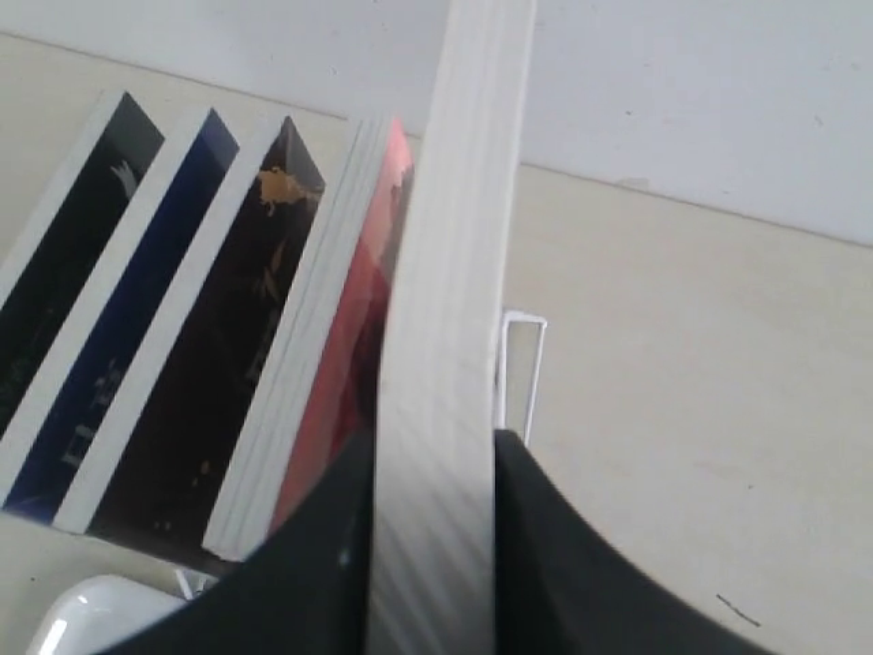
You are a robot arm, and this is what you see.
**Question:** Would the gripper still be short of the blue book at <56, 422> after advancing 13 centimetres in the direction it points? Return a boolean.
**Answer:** False

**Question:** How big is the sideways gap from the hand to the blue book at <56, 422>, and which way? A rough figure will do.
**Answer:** 10 centimetres to the left.

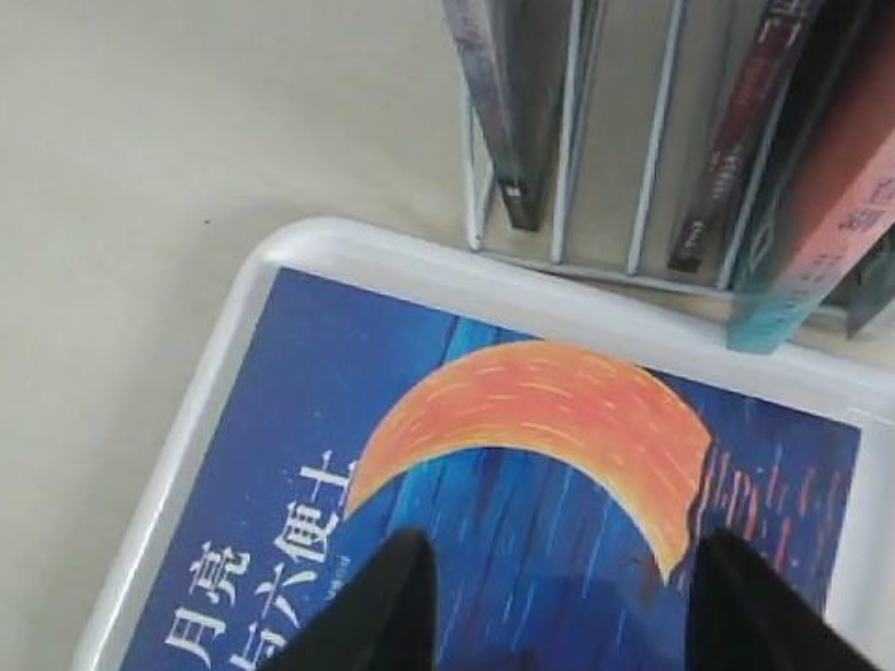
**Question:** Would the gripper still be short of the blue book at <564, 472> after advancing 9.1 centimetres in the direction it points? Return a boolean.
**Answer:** True

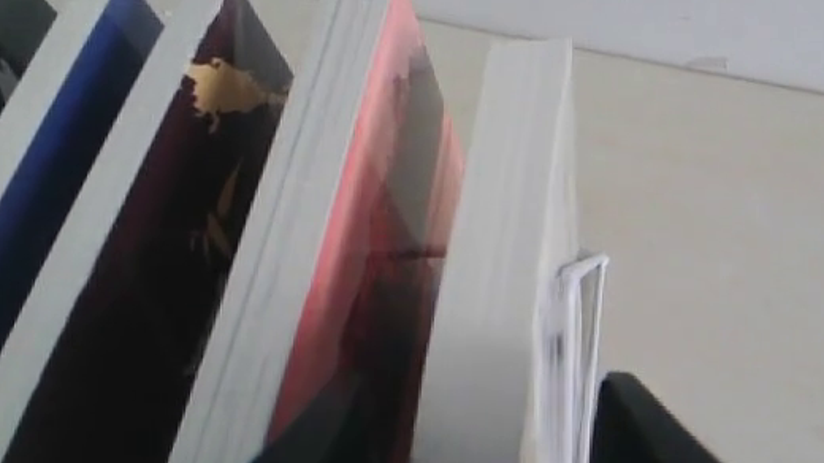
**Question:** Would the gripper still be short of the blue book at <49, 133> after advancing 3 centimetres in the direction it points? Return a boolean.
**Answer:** True

